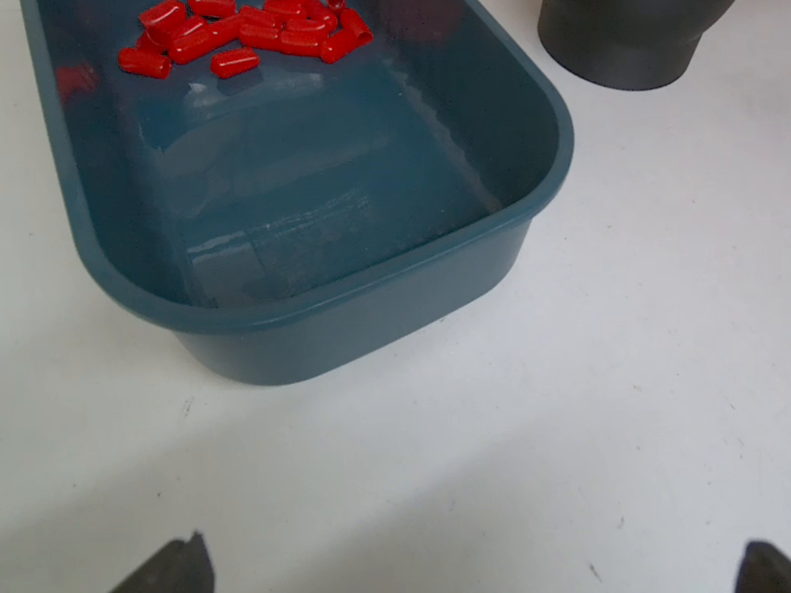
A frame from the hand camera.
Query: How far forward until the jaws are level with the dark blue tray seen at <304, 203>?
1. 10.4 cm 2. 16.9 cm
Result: 2. 16.9 cm
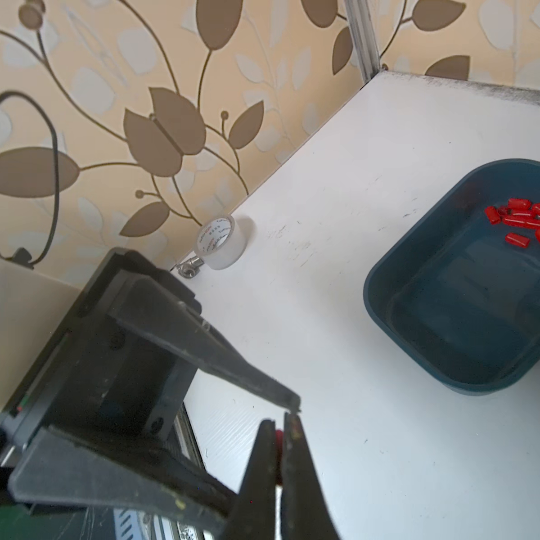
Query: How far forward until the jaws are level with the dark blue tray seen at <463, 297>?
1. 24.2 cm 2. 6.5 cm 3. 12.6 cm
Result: 1. 24.2 cm
